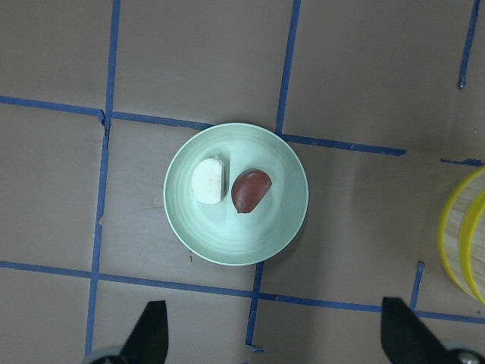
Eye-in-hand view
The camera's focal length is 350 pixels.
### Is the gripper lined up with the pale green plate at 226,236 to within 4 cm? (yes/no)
no

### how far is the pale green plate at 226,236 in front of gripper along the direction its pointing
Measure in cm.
34.9

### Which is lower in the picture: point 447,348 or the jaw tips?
point 447,348

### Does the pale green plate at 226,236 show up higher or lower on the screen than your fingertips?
higher

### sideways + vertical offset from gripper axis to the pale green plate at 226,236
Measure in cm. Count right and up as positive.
(-4.2, -6.1)

